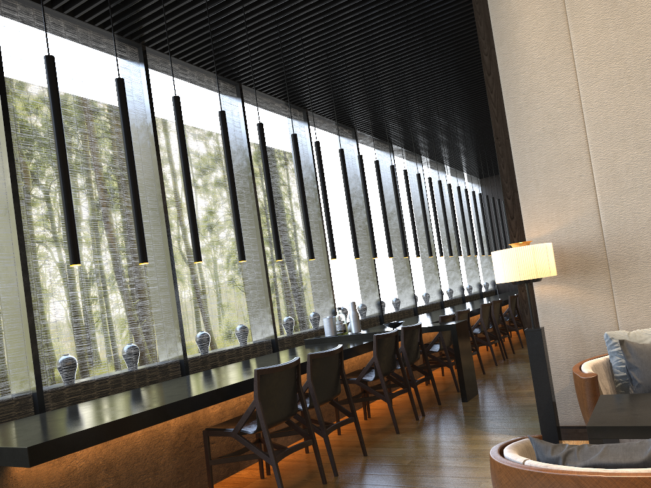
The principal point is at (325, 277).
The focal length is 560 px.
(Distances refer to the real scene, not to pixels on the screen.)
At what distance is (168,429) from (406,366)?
240cm

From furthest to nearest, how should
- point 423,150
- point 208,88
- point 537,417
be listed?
point 423,150 > point 208,88 > point 537,417

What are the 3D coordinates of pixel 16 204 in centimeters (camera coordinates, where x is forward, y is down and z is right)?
(427, -55, -234)

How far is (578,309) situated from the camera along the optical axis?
3.73m

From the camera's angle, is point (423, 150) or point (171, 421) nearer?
point (171, 421)

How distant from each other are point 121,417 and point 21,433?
51 centimetres

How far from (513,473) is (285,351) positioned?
4233 mm

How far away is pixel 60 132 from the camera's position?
3.33 m

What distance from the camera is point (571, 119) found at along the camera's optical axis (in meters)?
3.71

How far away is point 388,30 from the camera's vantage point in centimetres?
606

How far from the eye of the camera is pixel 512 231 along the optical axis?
392 centimetres

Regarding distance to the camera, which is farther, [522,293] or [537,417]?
[537,417]

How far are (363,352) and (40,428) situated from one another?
3.00 metres

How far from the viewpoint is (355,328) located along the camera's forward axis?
6.13 meters

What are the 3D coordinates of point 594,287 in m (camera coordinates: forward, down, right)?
(3.68, 0.07, 1.76)

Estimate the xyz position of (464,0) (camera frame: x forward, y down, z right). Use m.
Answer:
(5.63, -2.77, 1.39)

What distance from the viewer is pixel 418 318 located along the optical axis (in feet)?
27.9

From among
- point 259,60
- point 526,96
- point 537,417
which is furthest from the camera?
point 259,60

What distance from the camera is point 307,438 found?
366 centimetres

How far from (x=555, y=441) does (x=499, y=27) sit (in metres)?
2.81

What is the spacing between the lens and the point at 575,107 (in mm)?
3696

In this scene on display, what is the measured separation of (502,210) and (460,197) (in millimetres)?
6129

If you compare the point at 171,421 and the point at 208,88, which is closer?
the point at 171,421
